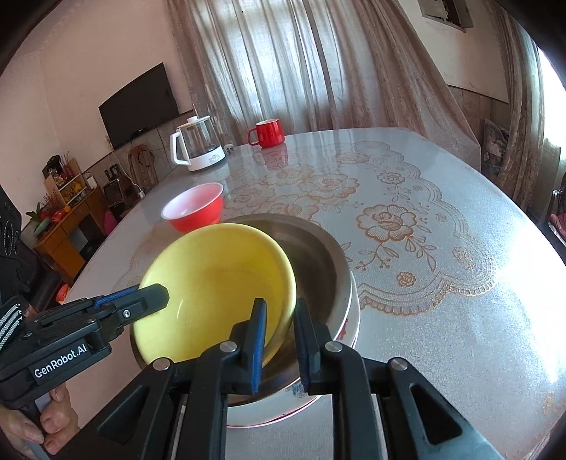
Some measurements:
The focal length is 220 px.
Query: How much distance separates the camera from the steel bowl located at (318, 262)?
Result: 16.5 cm
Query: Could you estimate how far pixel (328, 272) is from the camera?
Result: 15.0 cm
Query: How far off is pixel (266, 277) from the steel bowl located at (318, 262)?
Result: 4.1 cm
